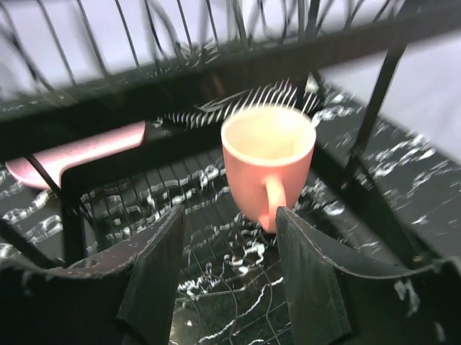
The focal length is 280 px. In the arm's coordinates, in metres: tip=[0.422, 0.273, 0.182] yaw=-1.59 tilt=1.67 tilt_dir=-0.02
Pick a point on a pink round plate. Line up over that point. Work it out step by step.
Pink round plate: pixel (60, 158)
Spot straight below the gripper: (234, 321)
Error right in the image ≈ -0.262 m
Error up in the image ≈ 0.228 m
Image right, in the arm's axes = (cos(yaw), sin(yaw)) = (cos(-1.59), sin(-1.59)) = (-0.019, -1.000)
Image up, in the arm's axes = (-sin(yaw), cos(yaw)) = (1.000, -0.019)
Move = error right × image right + error up × image up = -0.262 × (-0.019, -1.000) + 0.228 × (1.000, -0.019) = (0.233, 0.258) m
New position = tip + move = (0.422, 0.273) + (0.233, 0.258) = (0.655, 0.531) m
Length of the move = √(0.233² + 0.258²) = 0.348 m
Lined up already (within 0.02 m)? 0.348 ≥ 0.02, so no
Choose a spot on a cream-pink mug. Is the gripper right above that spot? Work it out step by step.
Cream-pink mug: pixel (268, 139)
Spot straight below the gripper: (234, 321)
Error right in the image ≈ 0.035 m
Error up in the image ≈ 0.125 m
Image right, in the arm's axes = (cos(yaw), sin(yaw)) = (cos(-1.59), sin(-1.59)) = (-0.019, -1.000)
Image up, in the arm's axes = (-sin(yaw), cos(yaw)) = (1.000, -0.019)
Move = error right × image right + error up × image up = 0.035 × (-0.019, -1.000) + 0.125 × (1.000, -0.019) = (0.124, -0.037) m
New position = tip + move = (0.422, 0.273) + (0.124, -0.037) = (0.546, 0.236) m
Length of the move = √(0.124² + (-0.037)²) = 0.129 m
Lined up (within 0.02 m)? 0.129 ≥ 0.02, so no
